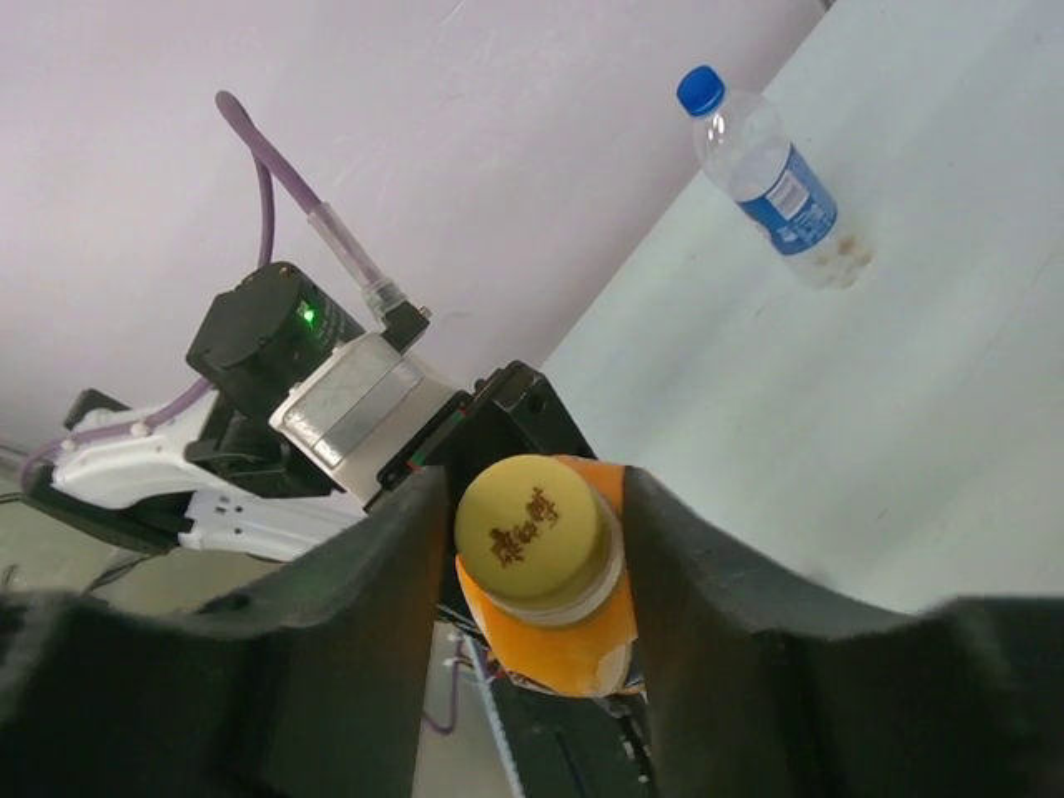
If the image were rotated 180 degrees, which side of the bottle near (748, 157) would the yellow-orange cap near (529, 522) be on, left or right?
right
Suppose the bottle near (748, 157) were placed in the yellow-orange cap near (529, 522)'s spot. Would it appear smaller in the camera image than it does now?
no
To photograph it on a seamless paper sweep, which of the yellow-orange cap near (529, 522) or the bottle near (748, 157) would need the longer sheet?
the bottle
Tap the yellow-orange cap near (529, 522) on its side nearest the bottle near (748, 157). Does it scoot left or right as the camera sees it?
left
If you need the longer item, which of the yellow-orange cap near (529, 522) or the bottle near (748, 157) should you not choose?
the yellow-orange cap
